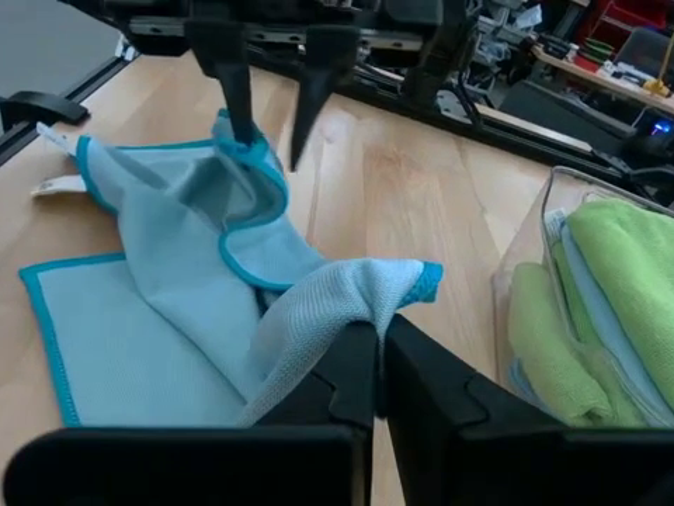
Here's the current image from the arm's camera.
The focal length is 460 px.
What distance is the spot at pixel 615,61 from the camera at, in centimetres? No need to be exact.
~244 cm.
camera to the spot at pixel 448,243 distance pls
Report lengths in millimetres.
~434 mm.
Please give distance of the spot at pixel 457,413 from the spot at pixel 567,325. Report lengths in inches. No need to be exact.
~11 in.
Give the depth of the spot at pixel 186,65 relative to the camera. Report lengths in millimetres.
~540 mm.
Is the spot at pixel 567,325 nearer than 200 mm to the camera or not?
Nope.
